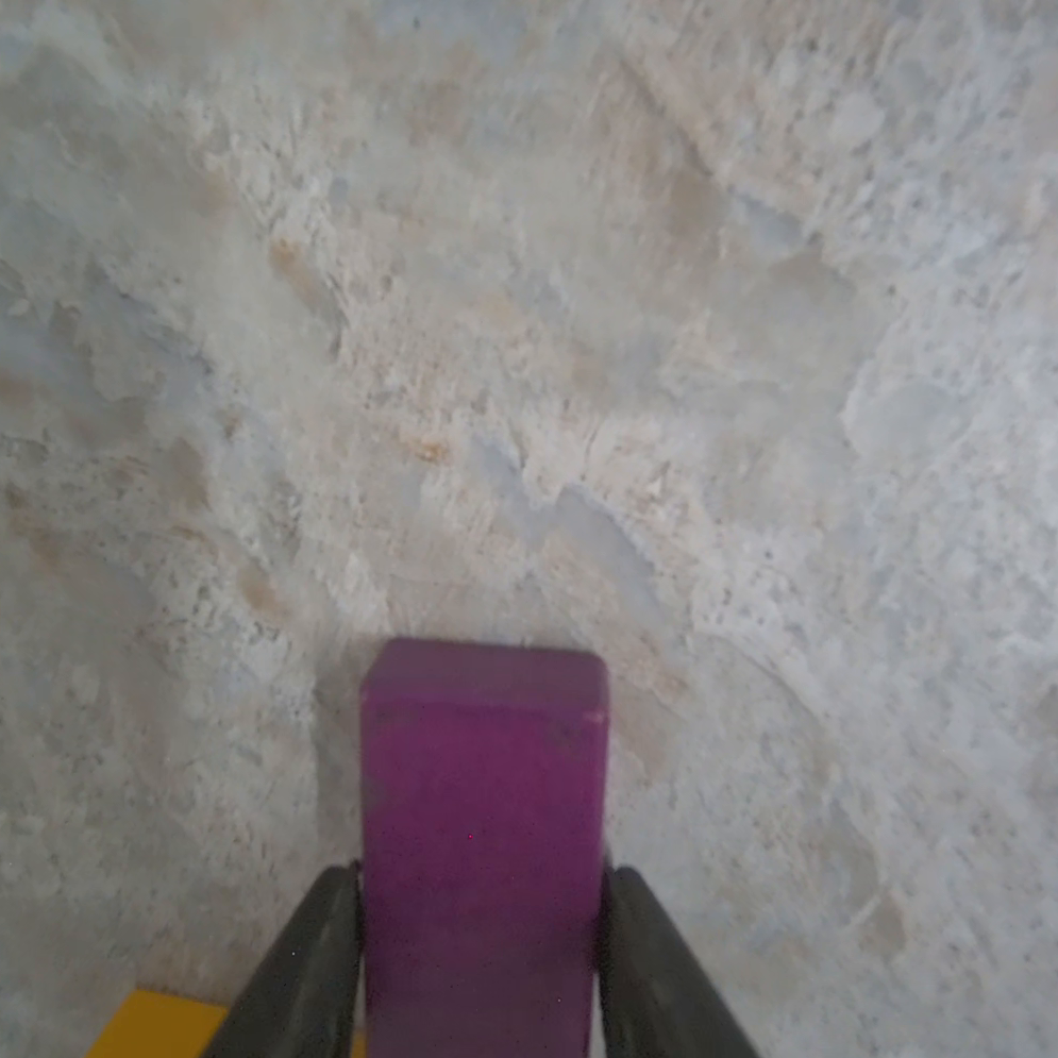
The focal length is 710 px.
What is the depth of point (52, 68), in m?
0.086
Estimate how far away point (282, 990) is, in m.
0.070
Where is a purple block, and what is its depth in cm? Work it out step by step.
Location: (486, 723)
Edge pixels: (364, 866), (602, 866)
Span in the image = 602 − 364 = 238 px
Physical span ≈ 2.8 cm
Distance from the camera = focal length × physical span / span in the image = 710 × 2.8 / 238 = 8.4 cm
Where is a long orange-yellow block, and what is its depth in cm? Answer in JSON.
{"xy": [153, 1037], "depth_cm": 10.3}
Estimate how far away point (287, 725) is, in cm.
9.9
